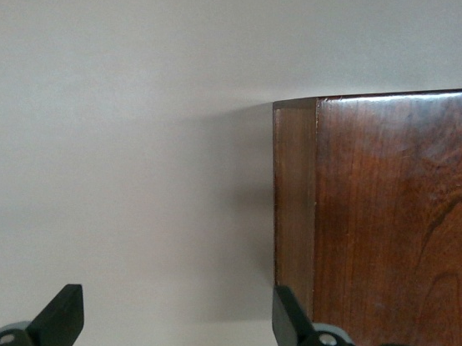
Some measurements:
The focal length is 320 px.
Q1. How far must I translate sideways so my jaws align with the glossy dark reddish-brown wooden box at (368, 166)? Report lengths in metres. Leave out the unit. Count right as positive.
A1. 0.193

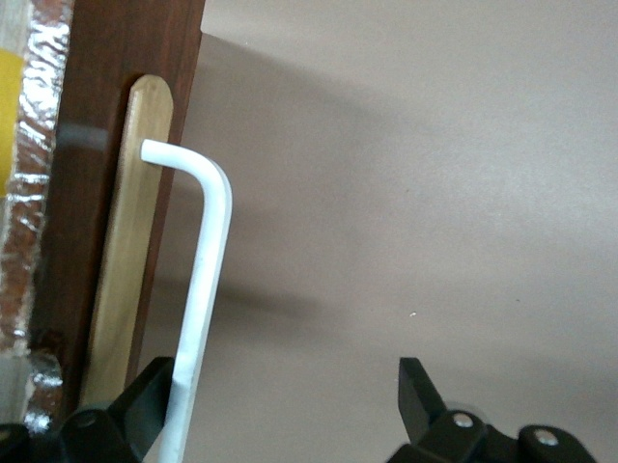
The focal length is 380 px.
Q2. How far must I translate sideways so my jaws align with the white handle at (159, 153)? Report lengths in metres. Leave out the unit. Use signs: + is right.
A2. -0.044

